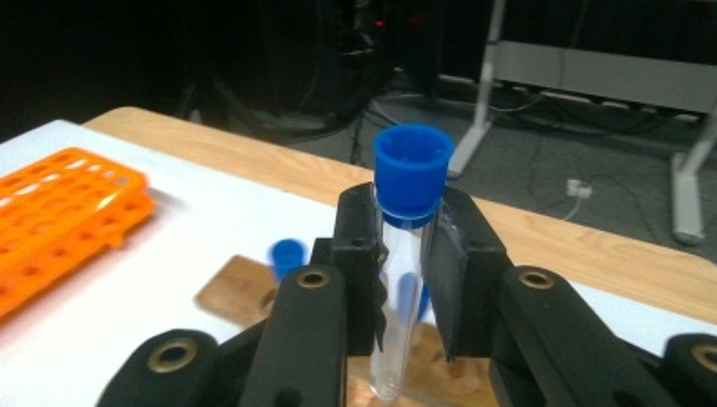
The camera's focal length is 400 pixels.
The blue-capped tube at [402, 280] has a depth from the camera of 3.4 in.
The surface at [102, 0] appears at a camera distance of 47.9 in.
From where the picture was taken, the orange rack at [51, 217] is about 12.7 in away.
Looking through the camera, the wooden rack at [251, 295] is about 8.2 in away.
